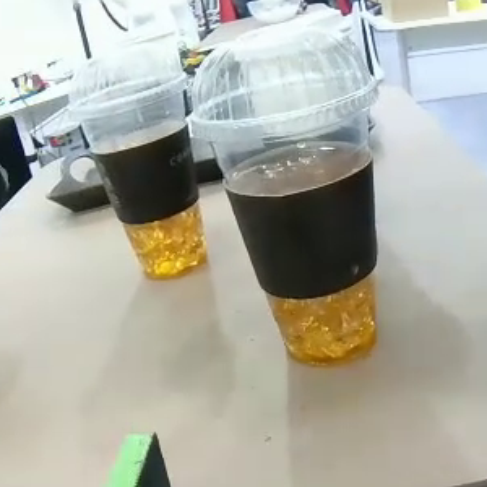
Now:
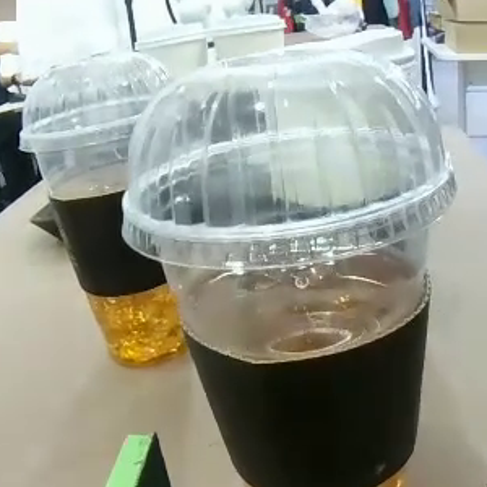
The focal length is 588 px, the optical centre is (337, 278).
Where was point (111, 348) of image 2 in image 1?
[146, 268]
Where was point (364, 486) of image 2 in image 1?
[346, 283]
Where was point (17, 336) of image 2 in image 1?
[60, 280]
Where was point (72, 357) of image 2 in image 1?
[112, 284]
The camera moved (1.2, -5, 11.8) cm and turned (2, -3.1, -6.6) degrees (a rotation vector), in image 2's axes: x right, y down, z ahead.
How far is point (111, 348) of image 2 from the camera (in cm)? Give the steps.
Same point in image 1: (146, 268)
Lens distortion: too large to triangulate
Depth ≈ 34.2 cm
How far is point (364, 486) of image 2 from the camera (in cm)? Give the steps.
Same point in image 1: (346, 283)
Lens distortion: too large to triangulate
Depth ≈ 17.6 cm
